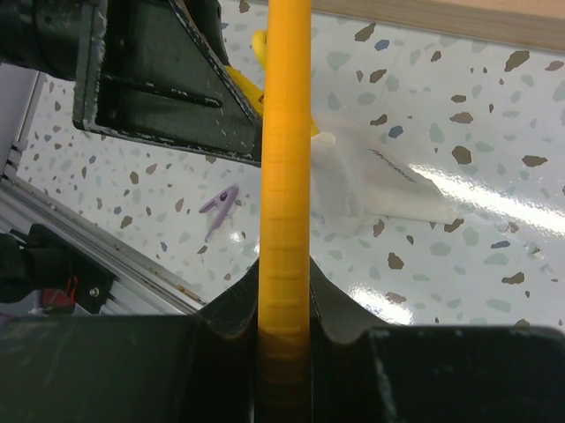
[request] Would you say the point at (474, 155) lies more than 10 centimeters from where the camera is? Answer yes or no.
[reply] Yes
[request] Would you say the point at (214, 257) lies more than 100 centimeters from where the camera is? Answer yes or no.
[reply] No
[request] Would you say the point at (500, 29) lies more than 13 centimeters from where the camera is? Answer yes or no.
[reply] Yes
[request] Would you say the point at (270, 102) lies more than 10 centimeters from where the camera is? Answer yes or no.
[reply] No
[request] Would you say the point at (466, 174) lies more than 74 centimeters from where the camera is? Answer yes or no.
[reply] No
[request] Would you say the point at (180, 228) lies more than 30 centimeters from where the camera is? Answer yes or no.
[reply] Yes
[request] How much distance separates the camera from the point at (386, 207)?
[reply] ~37.4 centimeters
[request] Distance of the point at (270, 102) relative to the point at (214, 257)?
[reply] ~39.9 centimeters
